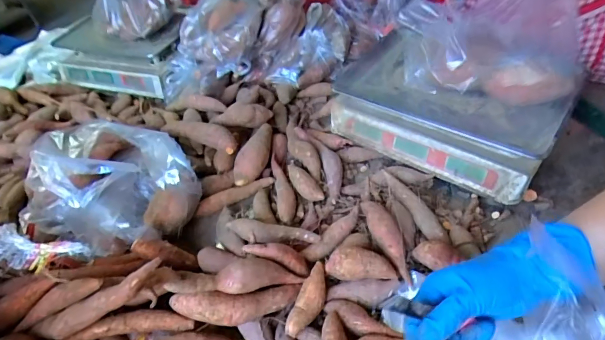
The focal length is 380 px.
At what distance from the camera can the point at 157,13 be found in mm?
885

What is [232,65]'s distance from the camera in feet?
2.458

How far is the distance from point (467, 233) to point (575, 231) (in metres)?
0.199

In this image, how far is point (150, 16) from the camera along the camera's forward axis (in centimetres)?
87.3

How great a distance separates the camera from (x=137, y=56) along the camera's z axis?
0.869 m

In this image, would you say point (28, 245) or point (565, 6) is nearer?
point (28, 245)

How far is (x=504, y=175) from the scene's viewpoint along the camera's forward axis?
52.2 centimetres

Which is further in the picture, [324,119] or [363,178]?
[324,119]

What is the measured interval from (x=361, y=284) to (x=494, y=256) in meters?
0.179

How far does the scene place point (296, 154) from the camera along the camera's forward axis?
637 millimetres

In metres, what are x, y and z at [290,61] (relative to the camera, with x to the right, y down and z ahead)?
(-0.025, -0.227, 0.792)

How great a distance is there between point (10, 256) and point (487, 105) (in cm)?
63.8

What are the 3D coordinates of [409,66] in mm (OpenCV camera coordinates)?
(170, -165, 603)

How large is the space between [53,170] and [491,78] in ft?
2.018

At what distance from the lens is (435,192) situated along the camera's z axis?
1.949 ft

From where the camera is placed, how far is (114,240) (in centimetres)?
51.2

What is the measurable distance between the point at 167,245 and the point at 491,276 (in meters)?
0.401

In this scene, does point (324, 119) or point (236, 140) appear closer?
point (236, 140)

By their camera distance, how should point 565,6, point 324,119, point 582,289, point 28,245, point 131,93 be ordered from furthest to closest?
point 131,93 > point 324,119 > point 565,6 > point 28,245 > point 582,289

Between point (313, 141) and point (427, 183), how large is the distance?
20.7cm

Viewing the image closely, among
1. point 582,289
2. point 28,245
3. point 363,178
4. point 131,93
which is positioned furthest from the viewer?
point 131,93

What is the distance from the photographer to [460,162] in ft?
1.820

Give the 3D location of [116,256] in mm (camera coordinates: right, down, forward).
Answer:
(-255, 119, 517)
